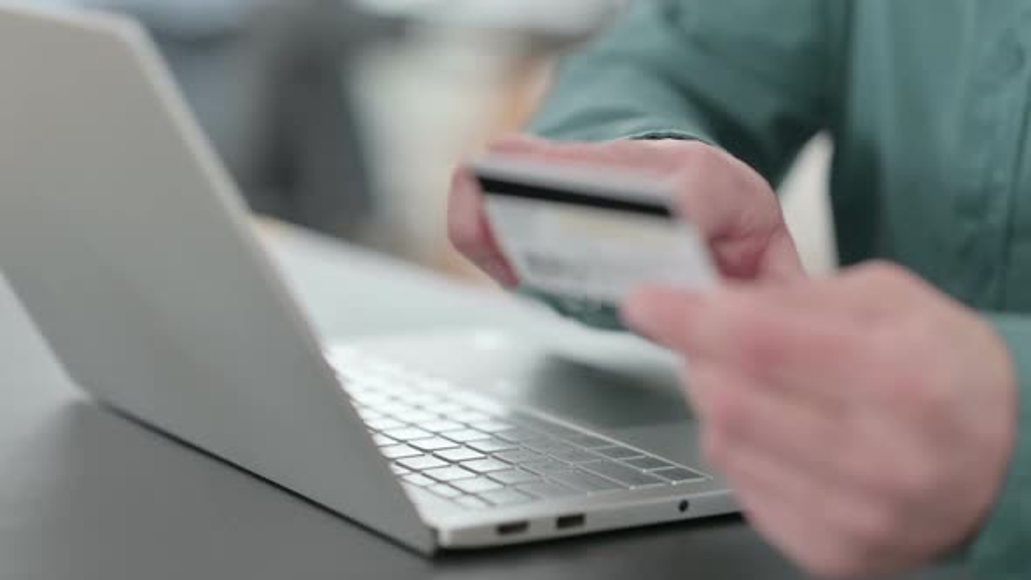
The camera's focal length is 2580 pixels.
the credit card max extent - 8.7 cm
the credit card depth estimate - 85.0 cm
